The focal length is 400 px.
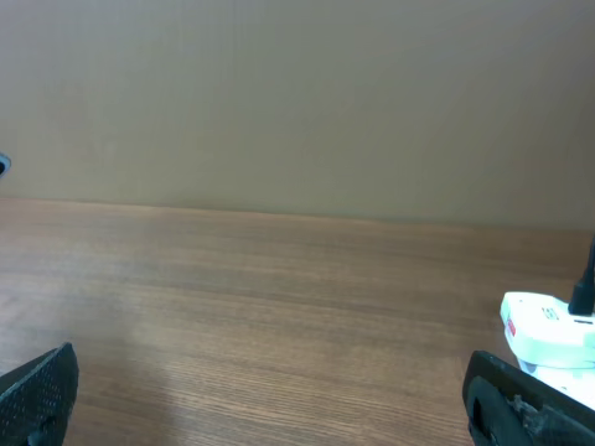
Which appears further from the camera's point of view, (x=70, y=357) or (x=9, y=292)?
(x=9, y=292)

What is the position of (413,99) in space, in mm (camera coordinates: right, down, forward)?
(154, -165, 547)

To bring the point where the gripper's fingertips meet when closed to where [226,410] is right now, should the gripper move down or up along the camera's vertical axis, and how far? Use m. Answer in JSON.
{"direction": "down", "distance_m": 0.110}

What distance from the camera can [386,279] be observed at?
0.473 m

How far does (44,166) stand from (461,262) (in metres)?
0.703

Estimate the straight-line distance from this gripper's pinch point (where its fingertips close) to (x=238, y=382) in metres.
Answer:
0.262

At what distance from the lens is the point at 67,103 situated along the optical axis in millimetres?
635

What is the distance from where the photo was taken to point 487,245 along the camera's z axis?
54.3 centimetres

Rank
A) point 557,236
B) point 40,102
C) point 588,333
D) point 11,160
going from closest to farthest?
point 588,333, point 557,236, point 40,102, point 11,160

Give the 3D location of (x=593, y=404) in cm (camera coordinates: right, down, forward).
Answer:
(20.0, 12.3, 28.5)

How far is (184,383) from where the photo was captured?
331 millimetres

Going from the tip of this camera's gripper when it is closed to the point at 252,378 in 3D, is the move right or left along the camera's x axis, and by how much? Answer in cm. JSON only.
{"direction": "left", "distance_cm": 3.2}

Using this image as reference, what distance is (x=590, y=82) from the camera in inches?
19.95

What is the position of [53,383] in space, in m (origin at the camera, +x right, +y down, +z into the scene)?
(-0.052, 0.034, 0.082)

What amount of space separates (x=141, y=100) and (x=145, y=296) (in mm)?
330

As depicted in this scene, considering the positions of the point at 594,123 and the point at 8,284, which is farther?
the point at 594,123

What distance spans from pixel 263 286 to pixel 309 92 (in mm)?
283

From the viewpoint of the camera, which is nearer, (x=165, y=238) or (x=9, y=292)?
(x=9, y=292)

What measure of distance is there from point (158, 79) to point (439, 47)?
0.398 m

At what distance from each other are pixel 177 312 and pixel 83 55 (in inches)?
17.58

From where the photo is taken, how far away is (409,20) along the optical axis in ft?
1.672

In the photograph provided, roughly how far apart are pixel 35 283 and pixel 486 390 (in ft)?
1.724

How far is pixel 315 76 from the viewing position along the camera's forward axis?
1.822 ft

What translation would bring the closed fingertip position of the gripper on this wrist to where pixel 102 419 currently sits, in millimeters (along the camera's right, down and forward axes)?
(-143, 116, 203)

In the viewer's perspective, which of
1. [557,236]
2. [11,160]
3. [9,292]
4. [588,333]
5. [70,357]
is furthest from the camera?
[11,160]

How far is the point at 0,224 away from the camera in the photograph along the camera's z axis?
2.054 ft

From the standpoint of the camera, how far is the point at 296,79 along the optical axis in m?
0.562
